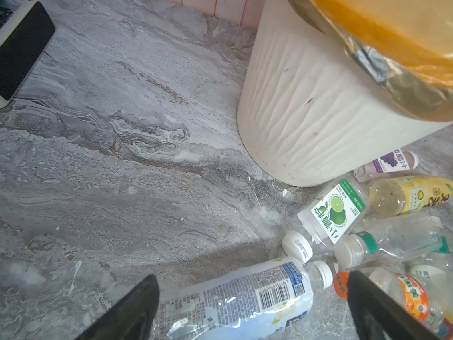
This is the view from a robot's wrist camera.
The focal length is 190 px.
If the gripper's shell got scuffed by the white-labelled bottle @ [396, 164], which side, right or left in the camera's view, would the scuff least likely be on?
Left
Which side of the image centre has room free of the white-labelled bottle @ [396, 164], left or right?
Left
